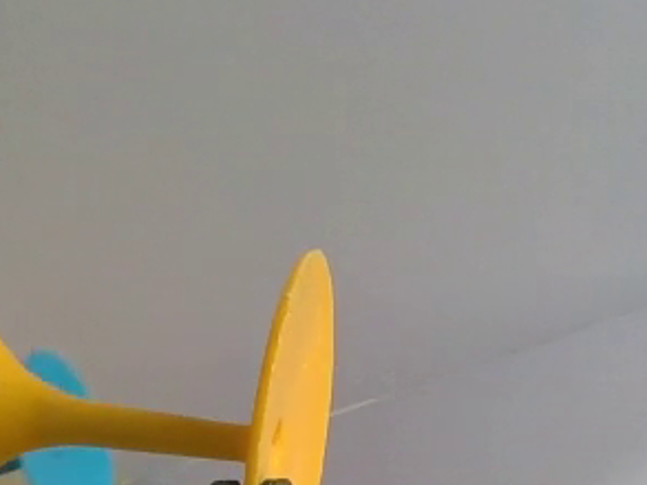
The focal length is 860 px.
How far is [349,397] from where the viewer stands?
109.7 centimetres

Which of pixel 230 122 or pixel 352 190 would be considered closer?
pixel 230 122

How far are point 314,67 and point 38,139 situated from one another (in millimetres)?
200

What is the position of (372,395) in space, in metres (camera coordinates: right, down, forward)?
(0.063, 0.200, 1.105)

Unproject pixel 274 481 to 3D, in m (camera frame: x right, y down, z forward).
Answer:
(-0.008, 0.040, 0.139)

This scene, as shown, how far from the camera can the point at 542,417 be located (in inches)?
40.50

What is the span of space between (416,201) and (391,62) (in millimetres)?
176

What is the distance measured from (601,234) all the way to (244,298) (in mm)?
373

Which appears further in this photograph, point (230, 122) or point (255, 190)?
point (255, 190)

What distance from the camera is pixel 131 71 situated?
0.58 metres

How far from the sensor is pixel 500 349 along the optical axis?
3.519ft

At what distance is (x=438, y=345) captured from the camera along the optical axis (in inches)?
40.54

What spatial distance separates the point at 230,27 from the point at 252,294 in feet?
1.08

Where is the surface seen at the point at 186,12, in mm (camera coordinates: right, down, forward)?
(-86, -142, 556)

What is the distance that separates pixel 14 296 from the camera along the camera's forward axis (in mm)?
746

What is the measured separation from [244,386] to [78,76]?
517 millimetres

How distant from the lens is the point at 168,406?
100.0 cm

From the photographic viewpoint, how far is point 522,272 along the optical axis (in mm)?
926

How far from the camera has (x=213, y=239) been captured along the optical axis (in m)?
0.75

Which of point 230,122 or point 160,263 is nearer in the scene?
point 230,122

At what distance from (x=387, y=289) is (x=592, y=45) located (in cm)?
33.1
